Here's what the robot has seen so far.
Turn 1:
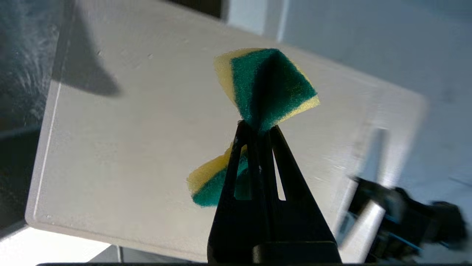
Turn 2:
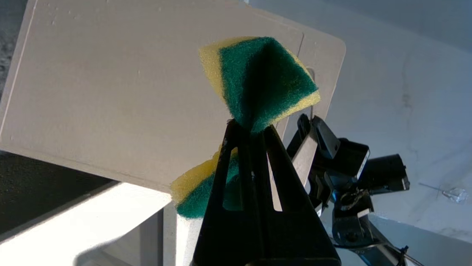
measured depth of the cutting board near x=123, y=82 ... 31.9 centimeters.
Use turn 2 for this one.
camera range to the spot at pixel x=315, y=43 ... 35.0 centimeters.
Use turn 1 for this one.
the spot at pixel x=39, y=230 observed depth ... 24.5 centimeters.
